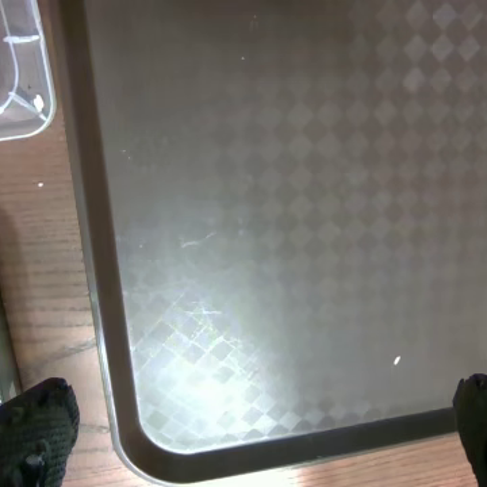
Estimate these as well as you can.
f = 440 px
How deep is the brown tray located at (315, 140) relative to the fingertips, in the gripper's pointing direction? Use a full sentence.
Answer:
The axial distance from the jaws to the brown tray located at (315, 140) is 18.6 cm.
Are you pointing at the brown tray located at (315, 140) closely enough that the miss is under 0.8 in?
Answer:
no
